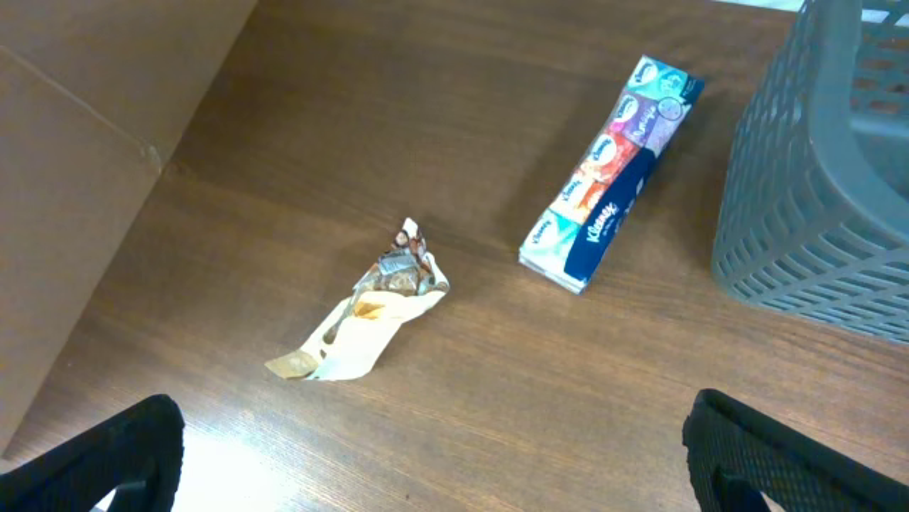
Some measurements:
- To set a sponge in the opposite half of the image from the part of the basket seen at x=813, y=229, should the robot put it in the left or right half?
- left
- Suppose the basket seen at x=813, y=229 and a cup placed at the exact middle of the image trade positions. Which way does the basket seen at x=813, y=229 travel, right or left?
- left
